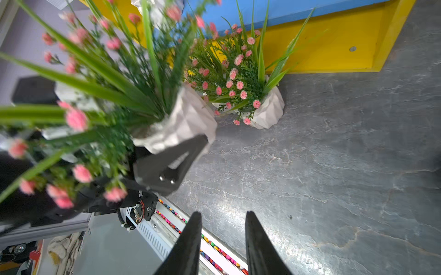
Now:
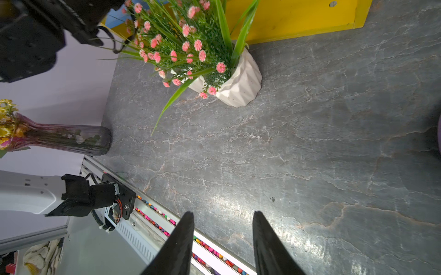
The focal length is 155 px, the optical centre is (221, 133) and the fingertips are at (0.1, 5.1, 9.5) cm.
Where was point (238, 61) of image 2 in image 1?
[267, 94]
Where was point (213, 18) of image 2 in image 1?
[253, 63]
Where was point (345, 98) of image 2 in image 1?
[361, 132]
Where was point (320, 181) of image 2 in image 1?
[336, 205]
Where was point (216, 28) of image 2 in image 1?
[254, 69]
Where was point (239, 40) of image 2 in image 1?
[272, 80]
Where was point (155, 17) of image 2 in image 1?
[202, 55]
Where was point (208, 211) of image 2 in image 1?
[228, 221]
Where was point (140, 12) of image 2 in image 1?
[192, 53]
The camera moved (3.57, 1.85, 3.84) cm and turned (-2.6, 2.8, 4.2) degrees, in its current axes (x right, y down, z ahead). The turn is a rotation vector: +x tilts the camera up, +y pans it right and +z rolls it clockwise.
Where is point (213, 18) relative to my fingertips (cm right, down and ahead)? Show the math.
Match in image 1: (253, 63)
Lens distortion: small
Corrected for the turn = (253, 63) rotated by (2.6, -2.8, -4.2) degrees = (240, 53)
Parallax in y = 53 − 18 = 35 px
Pixels from centre = 53 − 133 = -80 px
Depth = (focal length × move down − pixels from centre × move ahead) / parallax = (155 × 1.85 − (-80) × 3.84) / 35 = (286.75 − (-307.2)) / 35 = 593.95 / 35 = 17.0 cm
Right of the camera ≈ -0.9 cm
Down from the camera ≈ -11.9 cm
From the fingertips = (right, down, depth) − fingertips = (-0.9, -11.9, 17.0) − (0.1, 5.1, 9.5) = (-1.0, -17.0, 7.5) cm
Between the fingers? no
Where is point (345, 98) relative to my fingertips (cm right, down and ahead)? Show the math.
Match in image 1: (361, 132)
Lens distortion: small, but non-square pixels can throw off triangulation
Depth by eye ≈ 22.1 cm
Right of the camera ≈ 17.7 cm
Down from the camera ≈ -4.7 cm
From the fingertips = (right, down, depth) − fingertips = (17.7, -4.7, 22.1) − (0.1, 5.1, 9.5) = (17.6, -9.8, 12.6) cm
Between the fingers? no
